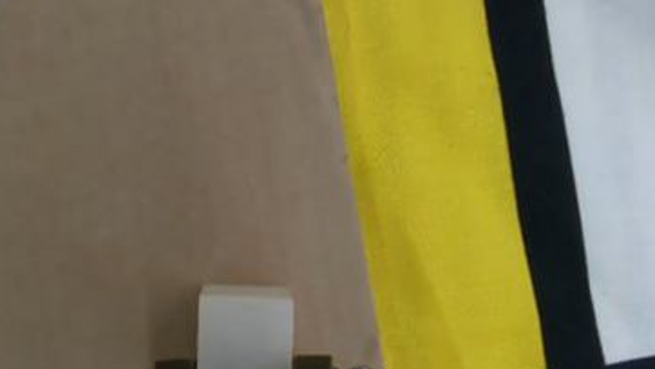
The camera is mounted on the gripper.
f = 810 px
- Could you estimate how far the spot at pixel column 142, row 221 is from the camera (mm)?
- About 287 mm
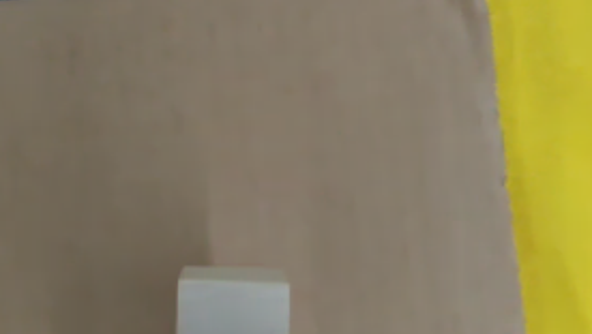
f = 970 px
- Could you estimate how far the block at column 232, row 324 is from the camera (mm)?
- About 181 mm
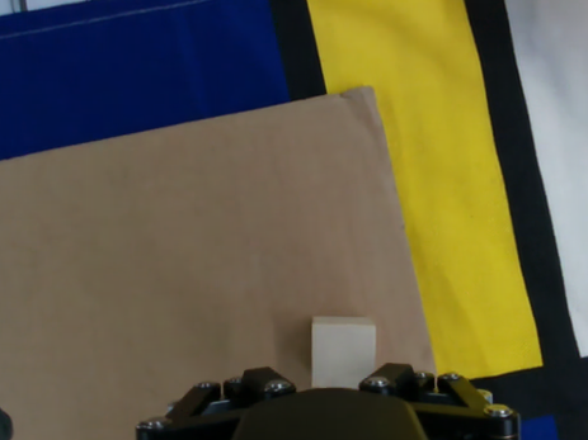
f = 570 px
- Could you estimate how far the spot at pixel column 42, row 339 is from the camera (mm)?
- About 307 mm
